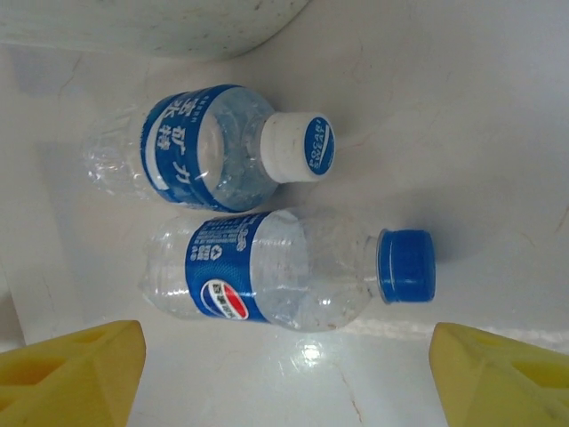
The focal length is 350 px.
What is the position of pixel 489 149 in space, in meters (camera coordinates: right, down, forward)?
(0.082, -0.025, 0.137)

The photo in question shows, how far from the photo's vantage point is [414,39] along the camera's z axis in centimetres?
14.6

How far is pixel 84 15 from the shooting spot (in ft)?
0.38

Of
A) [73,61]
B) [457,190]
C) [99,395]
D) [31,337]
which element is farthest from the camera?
[31,337]

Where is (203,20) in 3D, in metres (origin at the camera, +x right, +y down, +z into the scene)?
(-0.033, -0.080, 0.144)

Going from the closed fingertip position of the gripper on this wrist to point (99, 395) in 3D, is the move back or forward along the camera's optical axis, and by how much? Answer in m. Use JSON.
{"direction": "back", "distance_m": 0.021}

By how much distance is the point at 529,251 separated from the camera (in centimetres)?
13.5

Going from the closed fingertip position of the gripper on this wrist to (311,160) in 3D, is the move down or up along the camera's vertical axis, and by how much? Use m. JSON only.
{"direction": "up", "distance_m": 0.055}

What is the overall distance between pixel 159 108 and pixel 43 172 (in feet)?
1.12

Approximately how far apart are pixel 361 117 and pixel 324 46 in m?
0.04

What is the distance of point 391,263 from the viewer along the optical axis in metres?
0.14

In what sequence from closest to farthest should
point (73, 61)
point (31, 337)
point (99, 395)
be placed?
point (99, 395) → point (73, 61) → point (31, 337)

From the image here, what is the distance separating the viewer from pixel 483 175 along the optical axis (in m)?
0.14

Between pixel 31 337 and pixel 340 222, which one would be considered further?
pixel 31 337

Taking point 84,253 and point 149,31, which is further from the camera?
point 84,253

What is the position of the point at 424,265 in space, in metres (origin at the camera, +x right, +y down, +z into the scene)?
(0.054, 0.020, 0.132)

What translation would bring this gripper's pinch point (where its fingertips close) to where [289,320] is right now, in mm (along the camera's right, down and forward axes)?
(2, 15, 63)

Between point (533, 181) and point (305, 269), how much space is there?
0.309 feet

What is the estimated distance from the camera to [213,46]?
0.17 meters

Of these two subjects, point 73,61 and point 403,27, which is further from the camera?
point 73,61

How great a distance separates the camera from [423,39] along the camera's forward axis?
5.65 inches

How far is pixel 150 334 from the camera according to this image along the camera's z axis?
33.4cm

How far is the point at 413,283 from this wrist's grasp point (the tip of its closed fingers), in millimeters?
63

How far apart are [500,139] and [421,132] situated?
0.098 feet

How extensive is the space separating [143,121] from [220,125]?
49 mm

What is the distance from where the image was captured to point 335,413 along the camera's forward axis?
0.696ft

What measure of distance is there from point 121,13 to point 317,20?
9.2 cm
